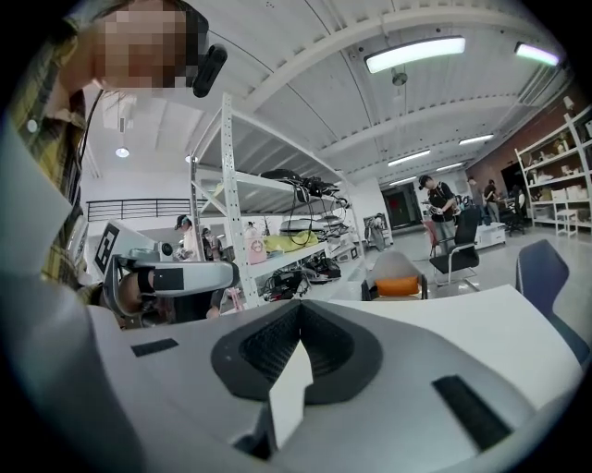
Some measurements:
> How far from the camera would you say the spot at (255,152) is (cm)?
103.2 centimetres
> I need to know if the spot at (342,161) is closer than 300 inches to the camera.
yes
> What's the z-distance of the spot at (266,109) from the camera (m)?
1.551 metres
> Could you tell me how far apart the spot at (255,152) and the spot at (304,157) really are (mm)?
484 millimetres
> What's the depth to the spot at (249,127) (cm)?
73.5 centimetres
